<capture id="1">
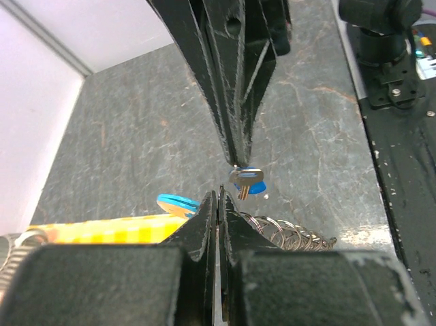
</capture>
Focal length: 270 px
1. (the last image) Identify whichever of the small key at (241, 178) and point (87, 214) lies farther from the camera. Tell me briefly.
point (87, 214)
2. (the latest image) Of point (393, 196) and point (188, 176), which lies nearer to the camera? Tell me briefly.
That's point (393, 196).
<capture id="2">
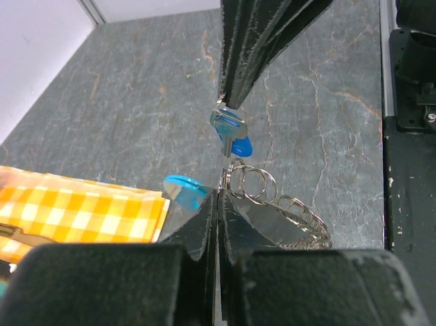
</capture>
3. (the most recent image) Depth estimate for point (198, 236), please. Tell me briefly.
I'd say 0.086 m.
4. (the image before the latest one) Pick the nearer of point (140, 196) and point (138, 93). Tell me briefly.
Point (140, 196), I think.
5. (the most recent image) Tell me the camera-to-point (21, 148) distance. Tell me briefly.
Approximately 0.523 m.
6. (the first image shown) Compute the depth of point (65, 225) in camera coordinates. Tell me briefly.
Approximately 0.543 m.
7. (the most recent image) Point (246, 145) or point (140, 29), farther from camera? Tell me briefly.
That's point (140, 29).
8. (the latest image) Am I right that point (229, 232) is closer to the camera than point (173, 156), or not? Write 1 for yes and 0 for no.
1
